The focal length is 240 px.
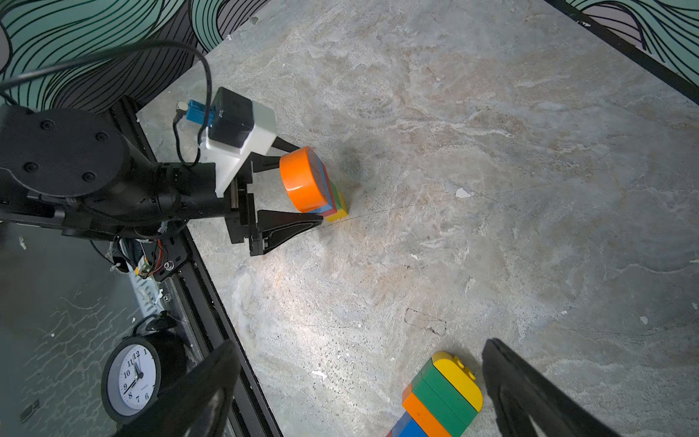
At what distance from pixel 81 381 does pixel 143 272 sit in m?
0.198

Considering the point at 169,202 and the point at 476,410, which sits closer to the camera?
the point at 169,202

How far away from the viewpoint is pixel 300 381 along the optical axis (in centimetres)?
34.8

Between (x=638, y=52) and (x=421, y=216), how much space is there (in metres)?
0.401

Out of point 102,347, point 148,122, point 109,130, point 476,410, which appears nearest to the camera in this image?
point 109,130

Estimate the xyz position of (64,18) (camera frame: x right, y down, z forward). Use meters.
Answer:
(-0.501, -0.315, 0.423)

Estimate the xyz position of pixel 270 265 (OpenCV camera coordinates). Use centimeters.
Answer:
(-13.6, 7.5, 39.5)

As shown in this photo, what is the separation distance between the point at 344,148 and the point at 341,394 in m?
0.345

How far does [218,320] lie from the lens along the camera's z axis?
15.44 inches

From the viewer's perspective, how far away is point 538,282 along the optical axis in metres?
0.321

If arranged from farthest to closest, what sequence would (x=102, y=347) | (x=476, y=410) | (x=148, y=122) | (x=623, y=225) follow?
(x=148, y=122) → (x=102, y=347) → (x=623, y=225) → (x=476, y=410)

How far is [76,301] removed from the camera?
447 millimetres

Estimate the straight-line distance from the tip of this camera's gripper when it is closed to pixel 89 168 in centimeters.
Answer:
21.7

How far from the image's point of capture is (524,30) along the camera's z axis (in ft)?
1.326

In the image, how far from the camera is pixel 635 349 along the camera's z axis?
0.288m

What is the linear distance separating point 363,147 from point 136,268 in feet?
1.442

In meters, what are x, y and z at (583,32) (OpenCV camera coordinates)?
(0.357, -0.268, 0.384)

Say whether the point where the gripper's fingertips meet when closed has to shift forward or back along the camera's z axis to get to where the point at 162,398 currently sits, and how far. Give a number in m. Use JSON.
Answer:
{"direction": "back", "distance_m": 0.029}

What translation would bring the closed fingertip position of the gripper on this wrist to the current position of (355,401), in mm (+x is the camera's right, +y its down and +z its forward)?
(0, 181, 234)

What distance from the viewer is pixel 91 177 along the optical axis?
0.563ft

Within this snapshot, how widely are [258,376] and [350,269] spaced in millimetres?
199

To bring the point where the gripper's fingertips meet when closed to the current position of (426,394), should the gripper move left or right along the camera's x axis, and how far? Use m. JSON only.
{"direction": "right", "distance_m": 0.083}

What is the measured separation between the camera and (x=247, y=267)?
1.317 feet

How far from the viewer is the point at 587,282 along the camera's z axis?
0.311 metres

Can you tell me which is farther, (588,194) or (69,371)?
(69,371)

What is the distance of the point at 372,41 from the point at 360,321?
455 millimetres
